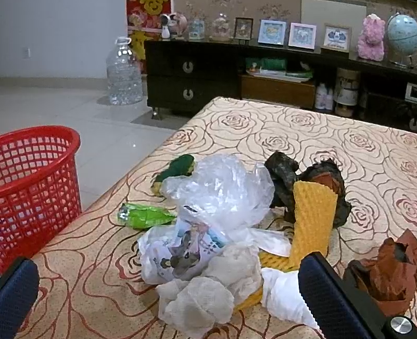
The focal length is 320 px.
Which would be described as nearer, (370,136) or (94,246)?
(94,246)

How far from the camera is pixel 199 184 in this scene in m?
0.323

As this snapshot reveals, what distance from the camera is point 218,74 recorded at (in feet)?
4.921

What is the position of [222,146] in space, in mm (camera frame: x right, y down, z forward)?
(23, -38, 531)

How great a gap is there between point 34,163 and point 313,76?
1.349m

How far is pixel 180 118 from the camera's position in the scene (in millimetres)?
1746

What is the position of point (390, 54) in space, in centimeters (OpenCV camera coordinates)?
(88.8, -54.1, 129.5)

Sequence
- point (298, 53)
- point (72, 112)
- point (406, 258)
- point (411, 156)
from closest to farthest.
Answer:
1. point (406, 258)
2. point (411, 156)
3. point (298, 53)
4. point (72, 112)

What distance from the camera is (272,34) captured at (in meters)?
1.391

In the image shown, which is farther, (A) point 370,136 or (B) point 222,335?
(A) point 370,136

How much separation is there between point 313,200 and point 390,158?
1.144 ft

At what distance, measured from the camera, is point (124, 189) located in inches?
16.04

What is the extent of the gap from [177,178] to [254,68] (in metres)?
1.295

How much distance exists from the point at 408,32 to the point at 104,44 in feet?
6.405

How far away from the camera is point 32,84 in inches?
98.40

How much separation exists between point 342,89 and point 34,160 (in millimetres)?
1447

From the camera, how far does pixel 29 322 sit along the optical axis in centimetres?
21.7

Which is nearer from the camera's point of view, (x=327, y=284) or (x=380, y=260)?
(x=327, y=284)

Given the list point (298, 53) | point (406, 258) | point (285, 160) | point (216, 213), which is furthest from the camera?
point (298, 53)

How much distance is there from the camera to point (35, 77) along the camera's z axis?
2.496 m

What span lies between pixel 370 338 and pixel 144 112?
1.845 m

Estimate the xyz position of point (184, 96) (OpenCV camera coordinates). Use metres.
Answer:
(-0.120, -0.366, 1.596)

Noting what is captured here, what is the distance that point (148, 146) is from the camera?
143.5cm
